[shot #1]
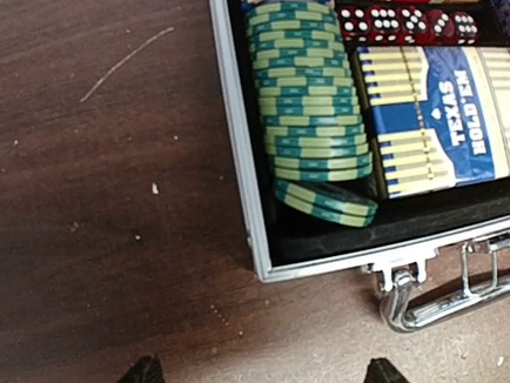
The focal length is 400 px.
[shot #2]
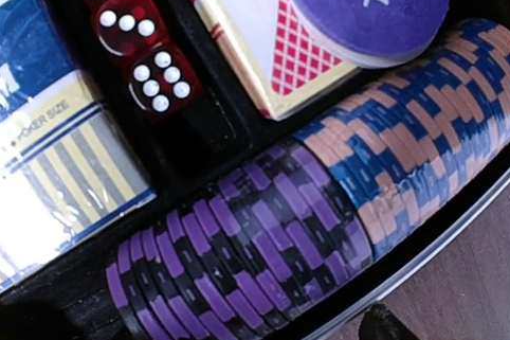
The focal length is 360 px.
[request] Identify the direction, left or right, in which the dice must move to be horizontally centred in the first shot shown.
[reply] Left
